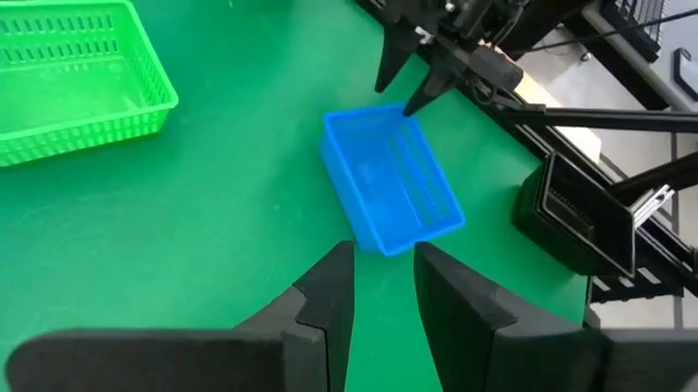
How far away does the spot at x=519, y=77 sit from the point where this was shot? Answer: Around 305 millimetres
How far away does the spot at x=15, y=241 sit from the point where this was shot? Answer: Around 252 millimetres
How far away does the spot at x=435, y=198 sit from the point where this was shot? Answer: Around 399 millimetres
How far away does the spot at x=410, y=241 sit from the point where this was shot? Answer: Around 347 millimetres
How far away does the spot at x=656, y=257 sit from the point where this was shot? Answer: Around 653 millimetres
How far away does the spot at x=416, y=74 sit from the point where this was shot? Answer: Around 528 millimetres
